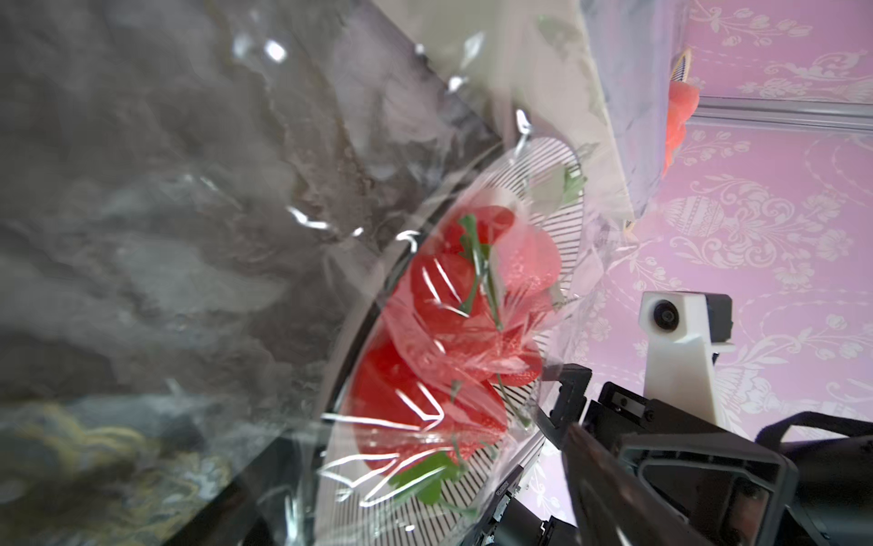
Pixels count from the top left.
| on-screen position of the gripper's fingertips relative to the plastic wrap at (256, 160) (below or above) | Below. |
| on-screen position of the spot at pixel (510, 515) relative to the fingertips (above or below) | Below. |
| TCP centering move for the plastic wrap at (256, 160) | Left 2 inches, then up 3 inches. |
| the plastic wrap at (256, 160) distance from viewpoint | 3 inches. |
